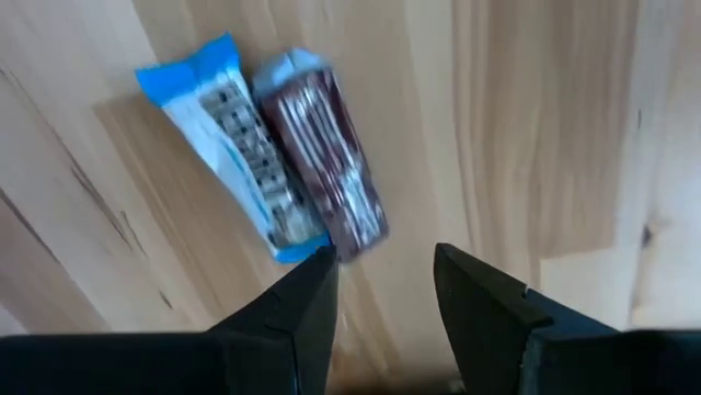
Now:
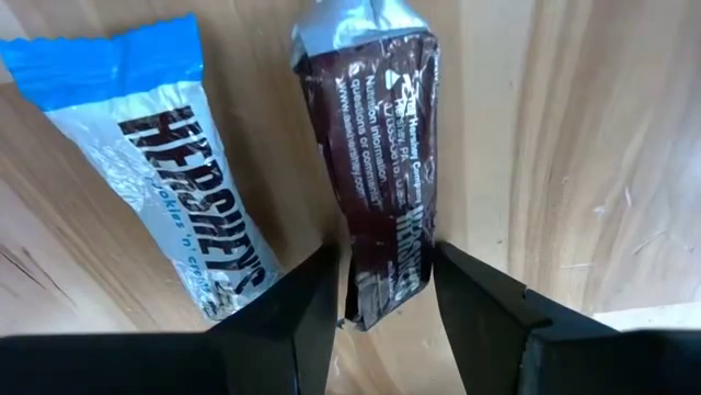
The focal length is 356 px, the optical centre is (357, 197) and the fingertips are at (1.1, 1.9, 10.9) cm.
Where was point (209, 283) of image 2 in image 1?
[268, 213]
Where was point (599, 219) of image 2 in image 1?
[525, 176]
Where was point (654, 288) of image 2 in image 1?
[579, 231]
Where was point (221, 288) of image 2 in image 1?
[278, 214]
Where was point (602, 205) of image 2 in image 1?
[524, 165]
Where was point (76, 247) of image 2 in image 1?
[160, 212]
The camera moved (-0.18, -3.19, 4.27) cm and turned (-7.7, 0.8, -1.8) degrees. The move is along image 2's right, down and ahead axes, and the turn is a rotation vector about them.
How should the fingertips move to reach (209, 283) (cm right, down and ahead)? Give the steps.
Same point in image 1: (268, 213)
Lens distortion: small
Corrected for the turn = (268, 213) rotated by (7.7, -0.8, 1.8) degrees = (263, 162)
Disparity in y = 162 - 283 = -121 px
Pixels from centre = 162 - 197 = -35 px
Depth = (focal length × move down - pixels from centre × move ahead) / disparity = (356 × (-3.19) - (-35) × 4.27) / (-121) = (-1135.64 - (-149.45)) / (-121) = -986.19 / (-121) = 8.2 cm
Right of the camera = (x - centre x) × depth / focal length = (209 - 357) × 8.2 / 356 = -3.4 cm
Down from the camera = (y - centre y) × depth / focal length = (283 - 197) × 8.2 / 356 = 2.0 cm
Offset = (right, down, depth) - fingertips = (-3.4, 2.0, 8.2) - (1.1, 1.9, 10.9) = (-4.5, 0.1, -2.7) cm
Would closing now pinch that exact spot? maybe
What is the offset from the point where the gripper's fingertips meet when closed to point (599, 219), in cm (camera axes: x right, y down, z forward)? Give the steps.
Same point in image 1: (525, 176)
Lens distortion: small
Corrected for the turn = (525, 176) rotated by (7.7, -0.8, 1.8) degrees = (523, 133)
Disparity in y = 133 - 219 = -86 px
Pixels from centre = 133 - 197 = -64 px
Depth = (focal length × move down - pixels from centre × move ahead) / disparity = (356 × (-3.19) - (-64) × 4.27) / (-86) = (-1135.64 - (-273.28)) / (-86) = -862.36 / (-86) = 10.0 cm
Right of the camera = (x - centre x) × depth / focal length = (599 - 357) × 10.0 / 356 = 6.8 cm
Down from the camera = (y - centre y) × depth / focal length = (219 - 197) × 10.0 / 356 = 0.6 cm
Offset = (right, down, depth) - fingertips = (6.8, 0.6, 10.0) - (1.1, 1.9, 10.9) = (5.7, -1.3, -0.9) cm
Would closing now pinch that exact spot? no
